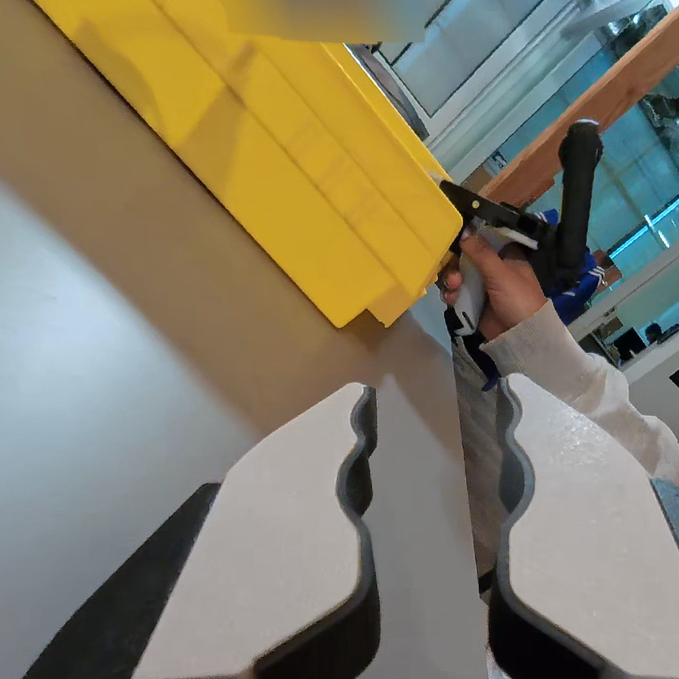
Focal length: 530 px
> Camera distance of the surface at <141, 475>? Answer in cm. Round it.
17cm
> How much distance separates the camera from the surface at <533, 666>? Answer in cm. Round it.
6cm
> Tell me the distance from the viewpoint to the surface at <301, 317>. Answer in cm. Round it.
32cm
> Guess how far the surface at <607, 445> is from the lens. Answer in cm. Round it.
9cm
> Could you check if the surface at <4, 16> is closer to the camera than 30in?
yes
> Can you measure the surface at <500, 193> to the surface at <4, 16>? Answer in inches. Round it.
108in
